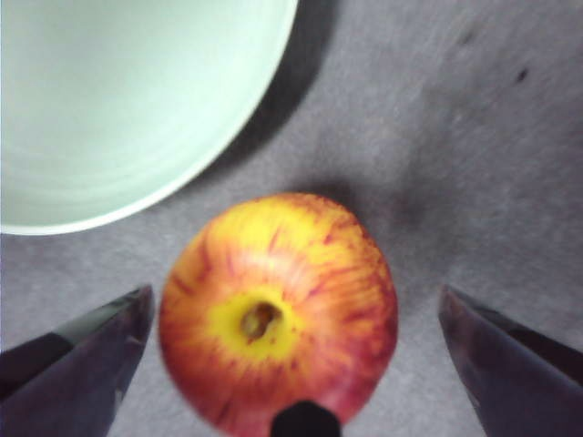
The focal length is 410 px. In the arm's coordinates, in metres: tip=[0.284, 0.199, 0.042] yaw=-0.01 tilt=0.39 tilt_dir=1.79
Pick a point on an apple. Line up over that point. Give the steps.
Apple: pixel (278, 309)
Where the gripper would land: (298, 296)
Offset right in the image ≈ -0.003 m
Offset up in the image ≈ 0.000 m
Image right, in the arm's axes = (cos(yaw), sin(yaw)) = (cos(-0.01), sin(-0.01)) = (1.000, -0.010)
Image up, in the arm's axes = (-sin(yaw), cos(yaw)) = (0.010, 1.000)
Move = offset right × image right + offset up × image up = -0.003 × (1.000, -0.010) + 0.000 × (0.010, 1.000) = (-0.003, 0.000) m
Target = tip + move = (0.284, 0.199) + (-0.003, 0.000) = (0.281, 0.199) m
Length of the move = √((-0.003)² + 0.000²) = 0.003 m
Already lined up (within 0.02 m)? 0.003 < 0.02, so yes
